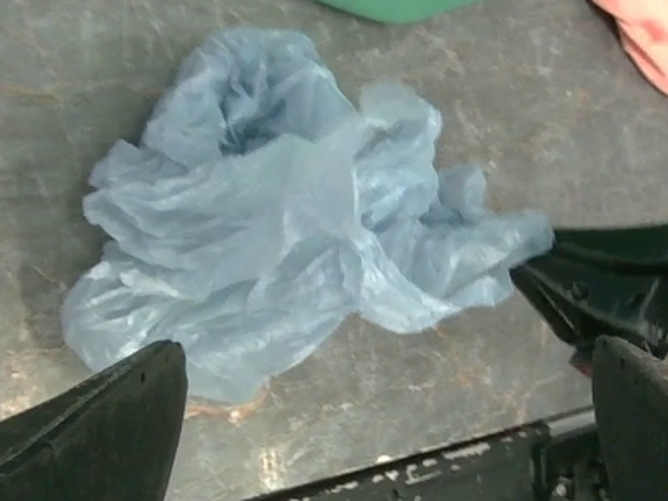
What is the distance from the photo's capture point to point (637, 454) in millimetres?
117

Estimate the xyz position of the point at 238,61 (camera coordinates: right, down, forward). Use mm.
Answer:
(-41, -83, 319)

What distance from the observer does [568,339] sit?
0.338 meters

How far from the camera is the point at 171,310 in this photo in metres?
0.276

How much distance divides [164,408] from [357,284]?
0.398ft

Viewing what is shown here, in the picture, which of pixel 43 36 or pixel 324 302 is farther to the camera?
pixel 43 36

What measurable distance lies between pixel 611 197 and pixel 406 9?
311mm

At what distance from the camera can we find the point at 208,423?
1.141 feet

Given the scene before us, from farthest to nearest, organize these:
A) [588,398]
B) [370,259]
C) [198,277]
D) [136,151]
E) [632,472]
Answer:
1. [588,398]
2. [136,151]
3. [198,277]
4. [370,259]
5. [632,472]

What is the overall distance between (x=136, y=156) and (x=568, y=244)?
0.188 metres

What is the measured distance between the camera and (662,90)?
2.313 feet

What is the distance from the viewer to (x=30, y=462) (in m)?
0.090

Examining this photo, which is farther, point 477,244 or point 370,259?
point 477,244

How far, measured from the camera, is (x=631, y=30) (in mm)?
631

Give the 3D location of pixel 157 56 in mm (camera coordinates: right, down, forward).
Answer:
(-83, -92, 346)

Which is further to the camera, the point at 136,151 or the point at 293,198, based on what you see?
the point at 136,151

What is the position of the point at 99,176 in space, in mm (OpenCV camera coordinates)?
(-93, -29, 291)

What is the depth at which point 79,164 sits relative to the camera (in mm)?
319

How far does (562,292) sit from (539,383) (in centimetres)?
25.1

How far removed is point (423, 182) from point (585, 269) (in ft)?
0.264

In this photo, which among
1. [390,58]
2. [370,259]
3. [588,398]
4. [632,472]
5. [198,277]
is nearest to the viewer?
[632,472]

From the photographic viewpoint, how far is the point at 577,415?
1.844 feet

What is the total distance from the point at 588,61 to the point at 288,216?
1.514 feet
